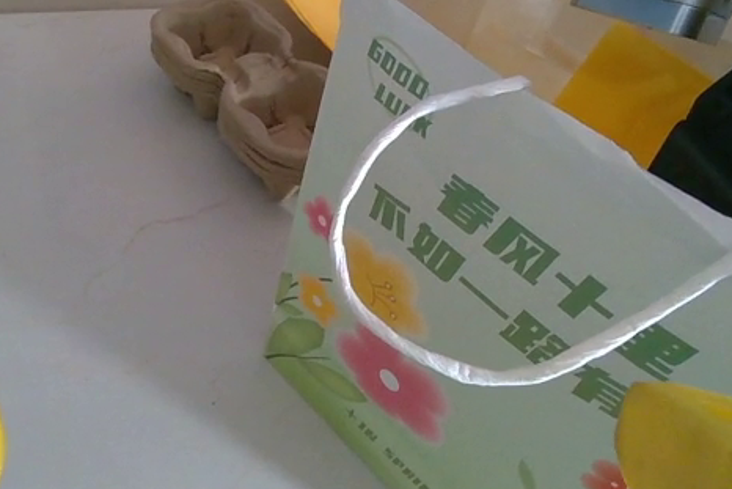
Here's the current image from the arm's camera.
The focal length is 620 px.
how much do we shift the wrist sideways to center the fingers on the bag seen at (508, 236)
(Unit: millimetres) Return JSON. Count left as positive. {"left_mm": -65}
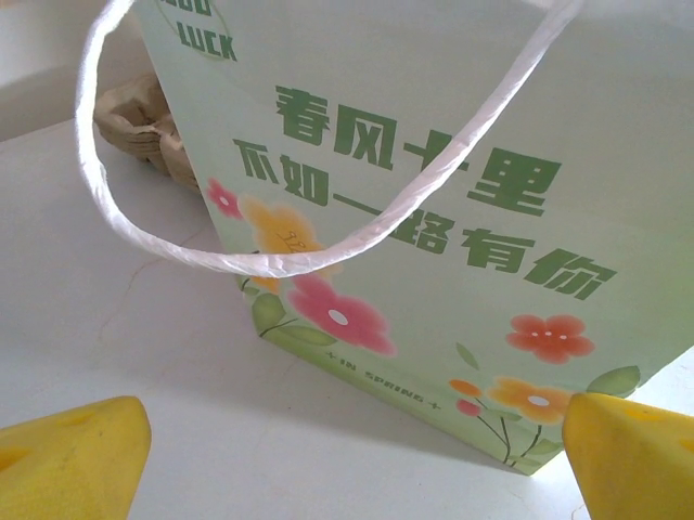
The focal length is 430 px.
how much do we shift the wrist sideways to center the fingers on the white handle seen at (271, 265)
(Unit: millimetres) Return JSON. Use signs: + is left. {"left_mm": 16}
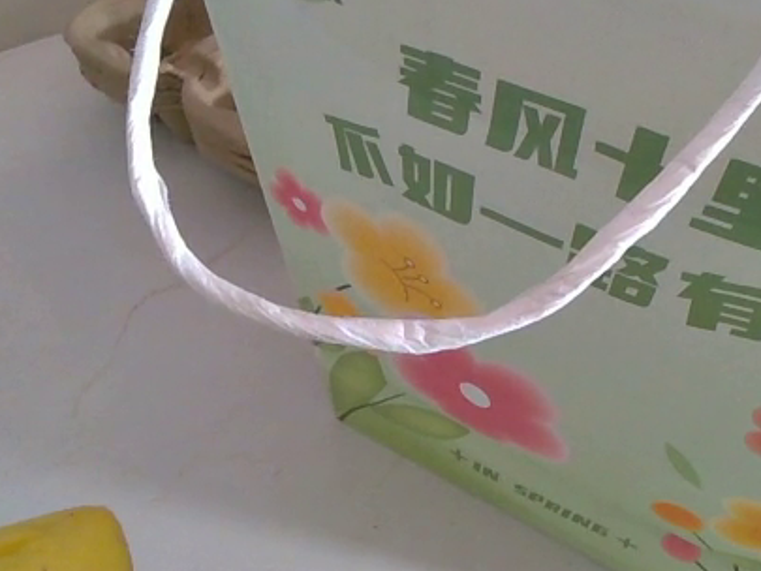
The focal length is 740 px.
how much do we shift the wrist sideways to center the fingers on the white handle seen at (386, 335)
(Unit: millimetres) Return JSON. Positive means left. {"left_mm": 13}
